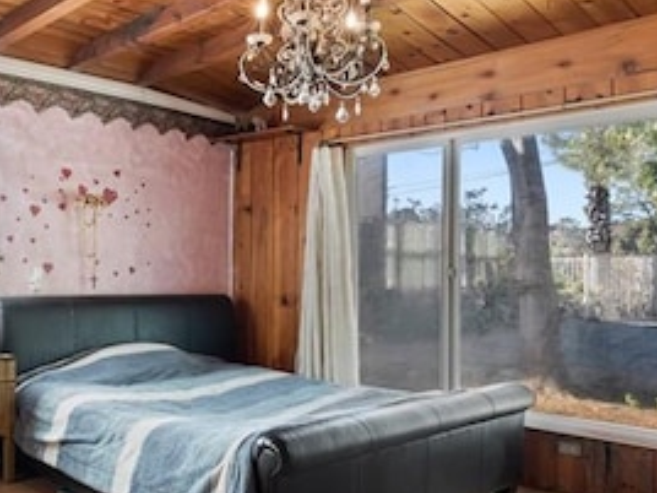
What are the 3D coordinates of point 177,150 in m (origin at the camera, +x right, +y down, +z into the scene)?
(-1.15, -0.71, 5.13)

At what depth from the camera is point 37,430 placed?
347 centimetres

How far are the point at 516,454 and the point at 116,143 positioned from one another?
312cm

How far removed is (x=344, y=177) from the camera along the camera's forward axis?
193 inches

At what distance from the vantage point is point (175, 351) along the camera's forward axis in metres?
4.41

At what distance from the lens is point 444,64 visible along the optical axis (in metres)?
4.52

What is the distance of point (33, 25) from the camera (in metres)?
3.43

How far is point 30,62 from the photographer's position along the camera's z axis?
408cm

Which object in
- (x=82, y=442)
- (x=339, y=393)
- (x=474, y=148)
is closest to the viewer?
(x=82, y=442)

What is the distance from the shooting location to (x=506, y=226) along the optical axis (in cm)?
451

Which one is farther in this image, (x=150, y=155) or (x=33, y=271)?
(x=150, y=155)

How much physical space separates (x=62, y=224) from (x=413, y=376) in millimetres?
2504

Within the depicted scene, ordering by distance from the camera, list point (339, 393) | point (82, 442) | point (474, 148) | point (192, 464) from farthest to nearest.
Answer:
point (474, 148), point (339, 393), point (82, 442), point (192, 464)

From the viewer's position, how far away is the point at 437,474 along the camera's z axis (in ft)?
10.8

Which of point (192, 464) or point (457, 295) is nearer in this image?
point (192, 464)

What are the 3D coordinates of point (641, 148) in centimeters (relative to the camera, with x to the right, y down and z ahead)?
(157, -50, 416)

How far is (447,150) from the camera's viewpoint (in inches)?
184

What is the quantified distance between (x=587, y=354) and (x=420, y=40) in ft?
6.49

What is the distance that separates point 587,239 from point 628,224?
8.1 inches

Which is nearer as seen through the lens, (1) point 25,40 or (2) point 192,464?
(2) point 192,464

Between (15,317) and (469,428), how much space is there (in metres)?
2.55

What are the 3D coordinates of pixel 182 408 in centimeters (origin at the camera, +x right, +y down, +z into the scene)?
(-73, 81, 335)

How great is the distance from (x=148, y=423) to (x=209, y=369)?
4.40 feet
